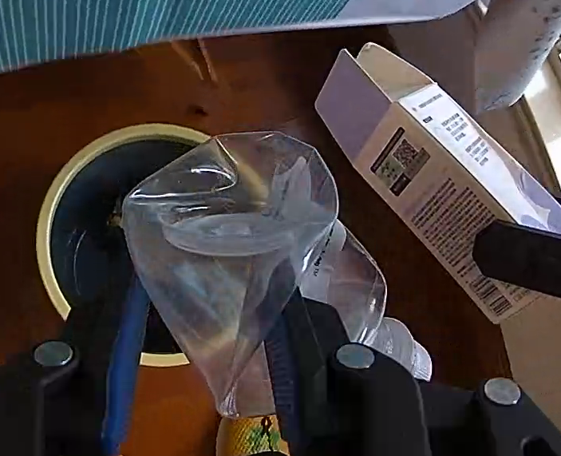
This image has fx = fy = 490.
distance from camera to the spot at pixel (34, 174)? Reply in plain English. Looks like 62.5 cm.
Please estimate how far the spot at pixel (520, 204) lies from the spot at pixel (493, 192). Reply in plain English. Roughly 1.1 cm in a straight line.
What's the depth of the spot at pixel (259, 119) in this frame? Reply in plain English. Depth: 78.2 cm.
